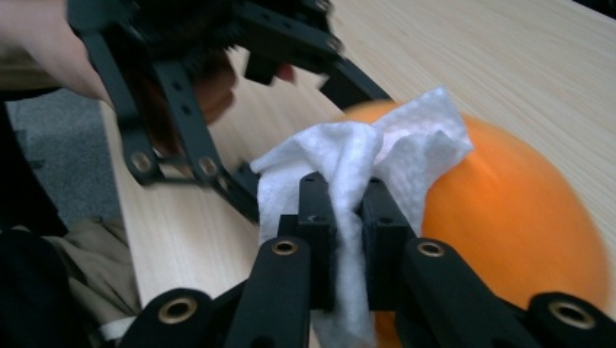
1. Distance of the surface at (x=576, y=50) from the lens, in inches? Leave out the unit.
14.1
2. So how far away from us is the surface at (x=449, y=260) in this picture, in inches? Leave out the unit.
2.5
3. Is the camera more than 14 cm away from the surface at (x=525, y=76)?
Yes.
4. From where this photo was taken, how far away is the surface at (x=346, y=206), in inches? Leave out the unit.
3.4
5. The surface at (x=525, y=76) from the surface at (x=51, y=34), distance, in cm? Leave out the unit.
39.5
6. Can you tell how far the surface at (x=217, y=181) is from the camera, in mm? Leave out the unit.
118
